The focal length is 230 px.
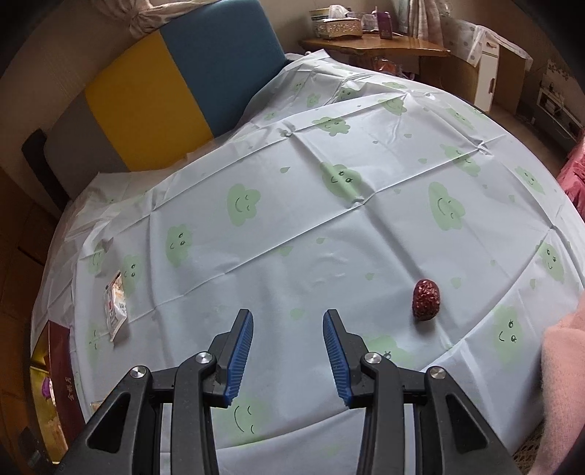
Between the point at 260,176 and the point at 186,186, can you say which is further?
the point at 186,186

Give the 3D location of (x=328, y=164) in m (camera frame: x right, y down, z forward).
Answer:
(0.051, -0.111, 0.259)

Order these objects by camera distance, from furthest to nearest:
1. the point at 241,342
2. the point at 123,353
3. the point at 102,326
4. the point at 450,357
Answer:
the point at 102,326 → the point at 123,353 → the point at 450,357 → the point at 241,342

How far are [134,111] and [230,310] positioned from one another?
0.843 meters

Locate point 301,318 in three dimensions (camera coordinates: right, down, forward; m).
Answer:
(0.012, 0.054, 0.185)

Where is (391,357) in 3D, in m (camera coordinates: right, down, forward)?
(0.082, 0.080, 0.149)

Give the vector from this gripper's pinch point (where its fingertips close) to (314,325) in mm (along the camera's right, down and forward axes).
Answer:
(21, 22, 50)

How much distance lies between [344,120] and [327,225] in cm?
20.3

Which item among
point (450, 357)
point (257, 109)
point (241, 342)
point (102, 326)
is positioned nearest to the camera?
point (241, 342)

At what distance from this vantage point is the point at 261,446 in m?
0.135

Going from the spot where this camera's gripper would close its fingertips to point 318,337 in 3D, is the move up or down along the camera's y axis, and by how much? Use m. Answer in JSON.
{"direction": "down", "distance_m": 0.031}

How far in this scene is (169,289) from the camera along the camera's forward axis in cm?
23.4

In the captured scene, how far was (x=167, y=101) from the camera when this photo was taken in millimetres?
578

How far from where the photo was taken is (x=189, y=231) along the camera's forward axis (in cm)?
26.8

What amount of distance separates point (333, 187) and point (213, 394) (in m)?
0.231

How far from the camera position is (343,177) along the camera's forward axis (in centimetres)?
24.5

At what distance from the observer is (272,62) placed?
1.923 feet

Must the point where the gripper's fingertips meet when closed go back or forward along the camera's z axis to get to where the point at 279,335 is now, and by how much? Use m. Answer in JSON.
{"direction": "forward", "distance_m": 0.053}

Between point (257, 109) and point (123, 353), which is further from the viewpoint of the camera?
point (257, 109)

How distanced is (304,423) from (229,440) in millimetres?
71

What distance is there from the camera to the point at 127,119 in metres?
0.562

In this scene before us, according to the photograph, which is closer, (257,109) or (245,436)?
(245,436)

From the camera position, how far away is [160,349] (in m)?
0.200

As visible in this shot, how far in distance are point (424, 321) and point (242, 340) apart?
0.482ft

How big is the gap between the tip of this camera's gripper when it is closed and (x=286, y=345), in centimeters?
6.2

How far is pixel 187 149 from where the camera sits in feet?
2.426
